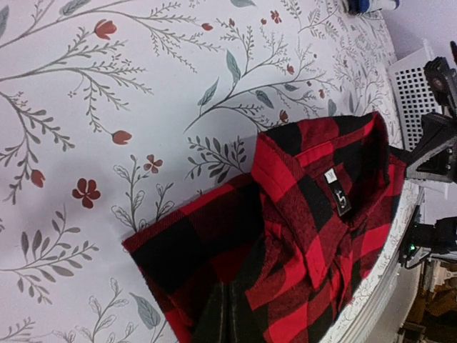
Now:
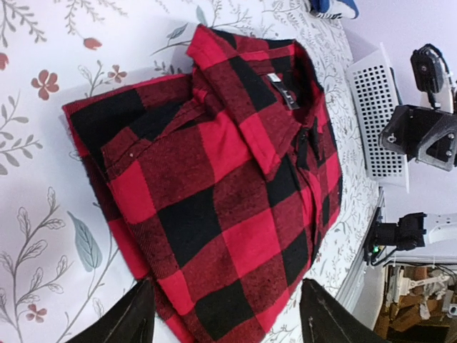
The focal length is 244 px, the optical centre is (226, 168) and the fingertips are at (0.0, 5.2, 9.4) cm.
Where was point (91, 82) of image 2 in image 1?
[129, 180]
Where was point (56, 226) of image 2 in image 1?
[121, 304]
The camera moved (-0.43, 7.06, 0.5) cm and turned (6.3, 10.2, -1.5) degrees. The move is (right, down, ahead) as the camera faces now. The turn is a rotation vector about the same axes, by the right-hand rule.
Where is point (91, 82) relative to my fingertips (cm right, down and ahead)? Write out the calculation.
In image 1: (129, 180)
Lens distortion: too large to triangulate
Estimated depth ≈ 12.2 cm
Right of the camera ≈ -8.0 cm
Down from the camera ≈ -5.0 cm
Offset = (right, down, depth) - fingertips = (-8.0, -5.0, 12.2) - (0.0, 5.2, 9.4) = (-8.0, -10.2, 2.8) cm
If I closed now, would that point be between the fingertips? no
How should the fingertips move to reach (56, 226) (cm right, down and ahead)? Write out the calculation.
In image 1: (121, 304)
Lens distortion: too large to triangulate
Estimated depth ≈ 10.3 cm
Right of the camera ≈ -8.9 cm
Down from the camera ≈ 3.0 cm
Offset = (right, down, depth) - fingertips = (-8.9, 3.0, 10.3) - (0.0, 5.2, 9.4) = (-8.9, -2.2, 0.9) cm
If I closed now, would that point be between the fingertips? no
